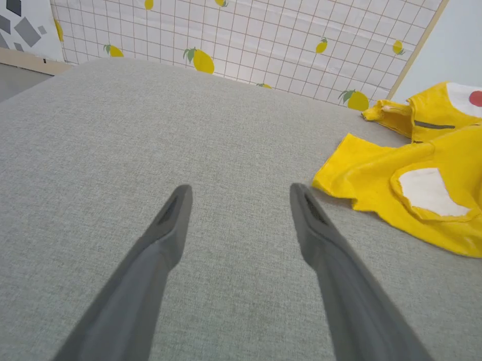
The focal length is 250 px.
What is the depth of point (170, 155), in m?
0.236
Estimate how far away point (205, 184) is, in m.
0.217
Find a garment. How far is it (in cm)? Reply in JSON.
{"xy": [460, 188], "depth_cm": 25.2}
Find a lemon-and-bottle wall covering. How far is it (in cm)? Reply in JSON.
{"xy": [324, 50], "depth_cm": 80.8}
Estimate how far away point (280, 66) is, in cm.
86.1
